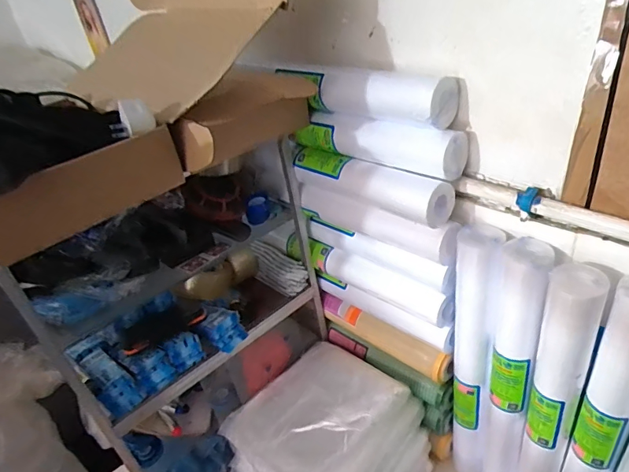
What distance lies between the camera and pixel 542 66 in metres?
0.463

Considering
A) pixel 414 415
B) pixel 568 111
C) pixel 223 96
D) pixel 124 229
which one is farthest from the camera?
pixel 414 415

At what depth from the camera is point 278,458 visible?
27.93 inches

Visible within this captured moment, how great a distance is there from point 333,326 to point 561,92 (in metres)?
0.611

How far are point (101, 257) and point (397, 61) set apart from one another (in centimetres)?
48.0

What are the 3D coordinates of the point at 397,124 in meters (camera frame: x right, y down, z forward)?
(0.106, -0.140, 0.569)

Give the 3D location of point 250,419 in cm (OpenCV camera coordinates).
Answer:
(-10.8, 32.1, 78.7)

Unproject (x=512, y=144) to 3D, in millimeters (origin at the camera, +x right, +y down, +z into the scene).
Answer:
(240, -110, 527)

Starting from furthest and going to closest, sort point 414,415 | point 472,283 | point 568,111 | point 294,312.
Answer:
point 294,312 → point 414,415 → point 472,283 → point 568,111

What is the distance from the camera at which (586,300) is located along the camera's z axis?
44.7cm

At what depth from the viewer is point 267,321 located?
80.3 cm

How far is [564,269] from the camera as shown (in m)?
0.473

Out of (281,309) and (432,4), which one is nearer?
(432,4)

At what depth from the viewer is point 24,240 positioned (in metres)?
0.554

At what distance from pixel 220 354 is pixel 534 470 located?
52.4 cm

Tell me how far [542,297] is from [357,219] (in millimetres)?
280

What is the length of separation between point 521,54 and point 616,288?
270 millimetres

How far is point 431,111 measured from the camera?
0.527 m

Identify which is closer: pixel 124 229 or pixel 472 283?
pixel 472 283

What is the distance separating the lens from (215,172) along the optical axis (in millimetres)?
752

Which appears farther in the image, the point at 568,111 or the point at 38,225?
the point at 38,225

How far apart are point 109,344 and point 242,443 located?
268 mm

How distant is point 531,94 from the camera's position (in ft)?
1.589
